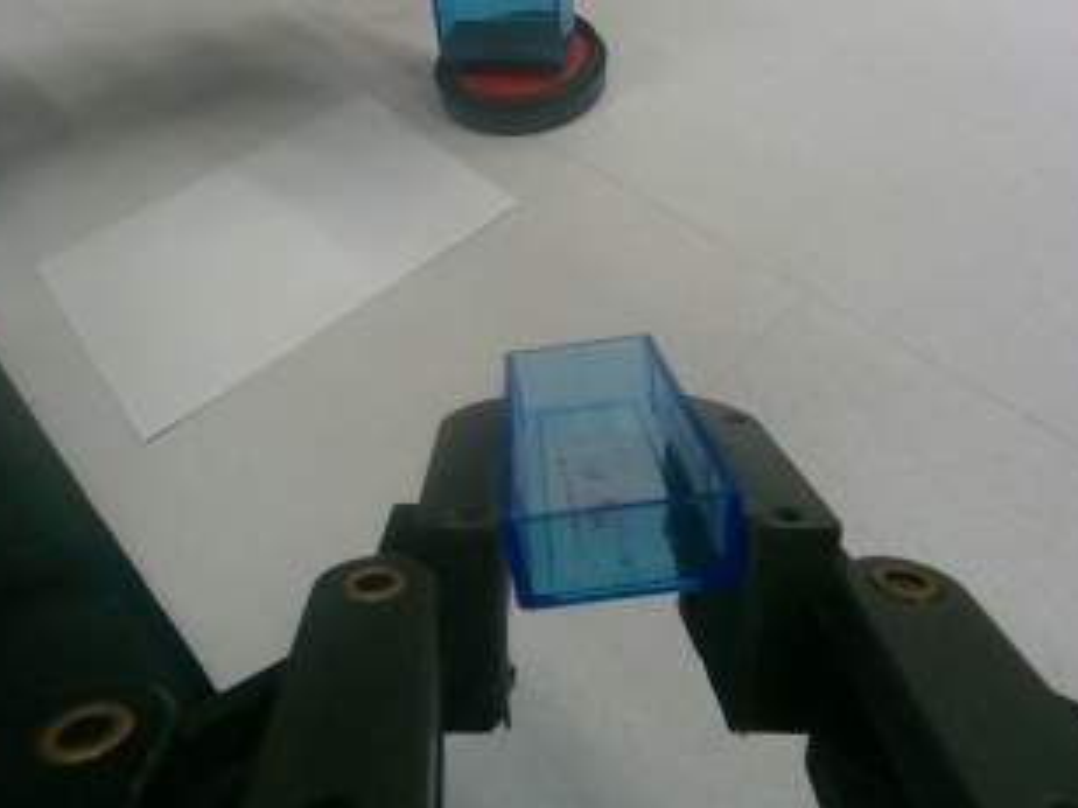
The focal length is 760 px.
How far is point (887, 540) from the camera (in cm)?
19.0
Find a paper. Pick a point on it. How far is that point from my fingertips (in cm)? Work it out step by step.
Where the fingertips would meet: at (583, 462), depth ≈ 11.2 cm
Paper: at (211, 281), depth ≈ 26.7 cm
Forward = object depth - fingertip depth = 26.7 - 11.2 = 15.5 cm
Right of the fingertips ≈ -11.8 cm
Down from the fingertips ≈ -5.5 cm
Total distance = sqrt(forward^2 + right^2 + down^2) = sqrt(15.5^2 + (-11.8)^2 + (-5.5)^2) = 20.2 cm
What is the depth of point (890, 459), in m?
0.202
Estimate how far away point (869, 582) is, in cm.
7.2
